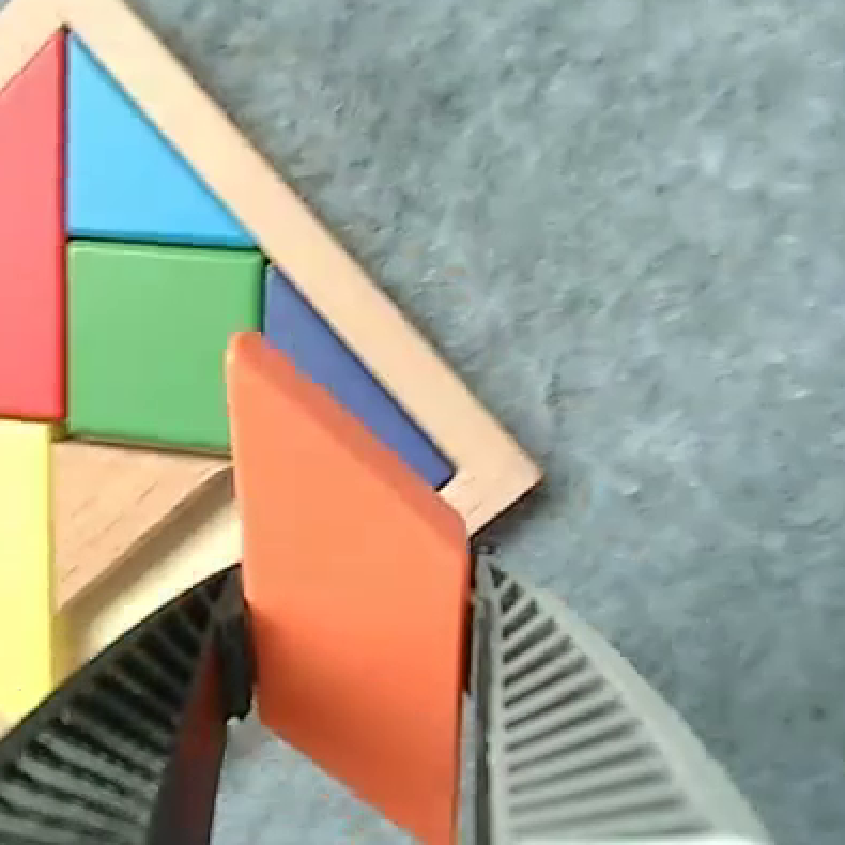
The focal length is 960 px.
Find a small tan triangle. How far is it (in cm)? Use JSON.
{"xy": [112, 493], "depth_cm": 17.5}
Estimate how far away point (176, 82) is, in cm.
16.1
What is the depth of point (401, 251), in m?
0.167
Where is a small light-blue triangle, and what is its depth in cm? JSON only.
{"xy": [131, 189], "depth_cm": 16.4}
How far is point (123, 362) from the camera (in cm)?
16.9
